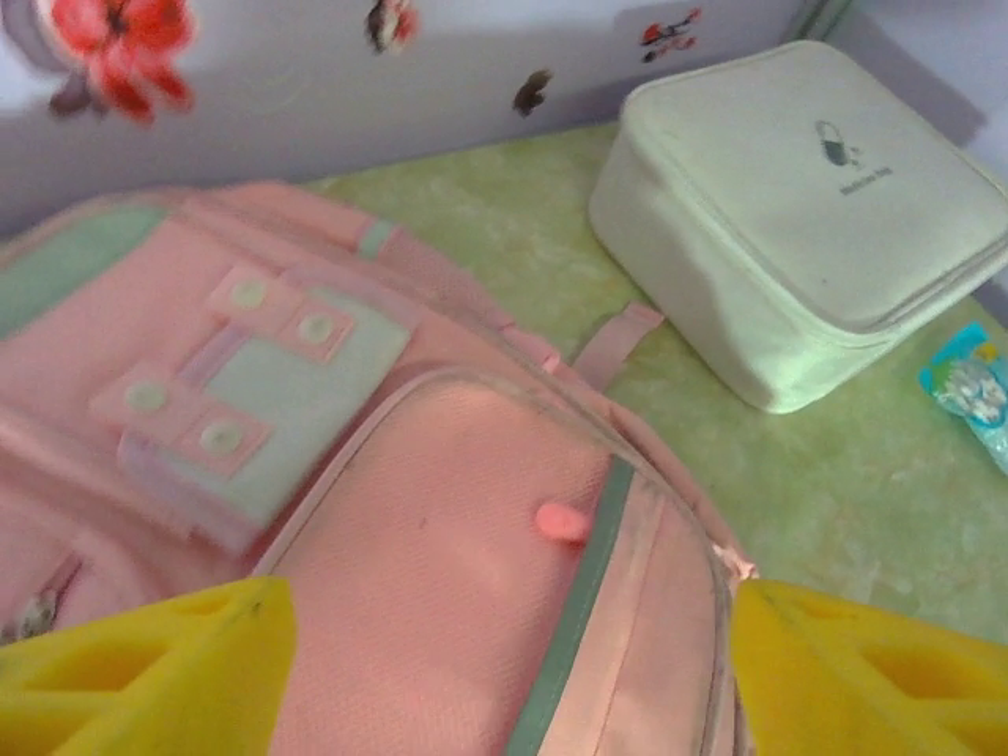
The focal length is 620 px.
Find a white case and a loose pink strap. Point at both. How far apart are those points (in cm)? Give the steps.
White case: at (804, 207), depth ≈ 38.5 cm
Loose pink strap: at (618, 337), depth ≈ 42.0 cm
Gap in the image plane ≈ 13.7 cm
Depth gap = 42.0 - 38.5 = 3.5 cm
Straight-line distance = sqrt(gap in the image plane^2 + depth gap^2) = sqrt(13.7^2 + 3.5^2) = 14.1 cm
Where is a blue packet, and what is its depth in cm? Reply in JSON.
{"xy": [969, 386], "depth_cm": 44.7}
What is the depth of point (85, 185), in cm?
37.3
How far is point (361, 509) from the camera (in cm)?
22.2
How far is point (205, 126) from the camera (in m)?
0.383
